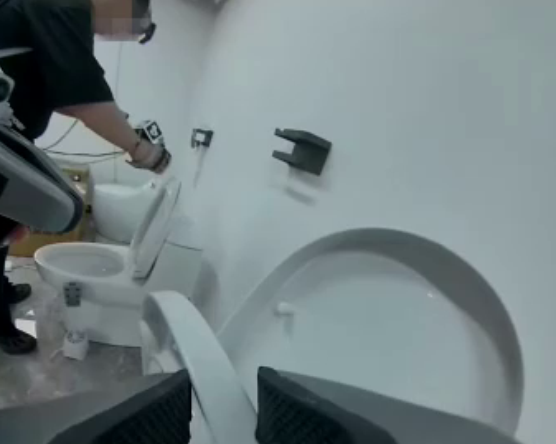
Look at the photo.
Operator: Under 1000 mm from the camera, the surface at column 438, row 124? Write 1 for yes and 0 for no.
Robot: 1
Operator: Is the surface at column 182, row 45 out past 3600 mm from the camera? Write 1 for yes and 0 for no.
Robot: 0
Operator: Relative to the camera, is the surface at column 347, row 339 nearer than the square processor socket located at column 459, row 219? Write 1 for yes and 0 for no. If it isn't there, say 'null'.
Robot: null
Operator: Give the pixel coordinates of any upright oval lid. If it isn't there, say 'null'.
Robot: column 426, row 334
